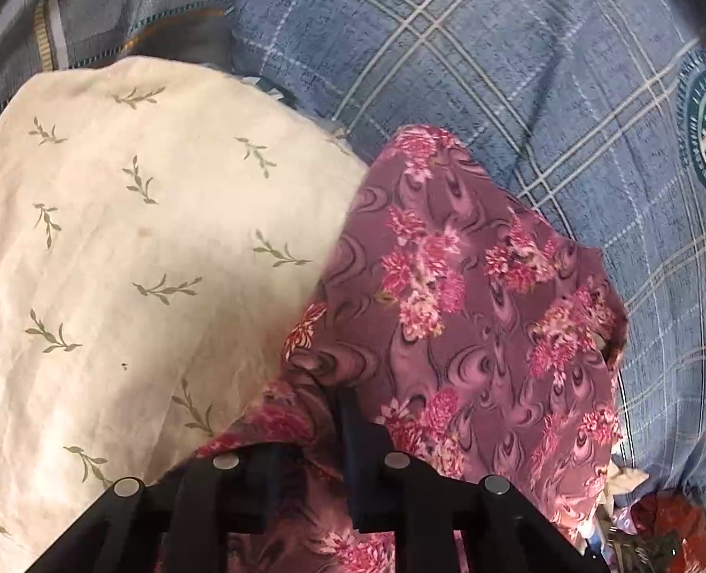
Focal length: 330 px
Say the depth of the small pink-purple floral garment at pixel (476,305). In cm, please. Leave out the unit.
16.0

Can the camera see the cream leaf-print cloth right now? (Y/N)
Y

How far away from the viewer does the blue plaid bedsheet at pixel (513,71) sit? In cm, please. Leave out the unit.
14.6

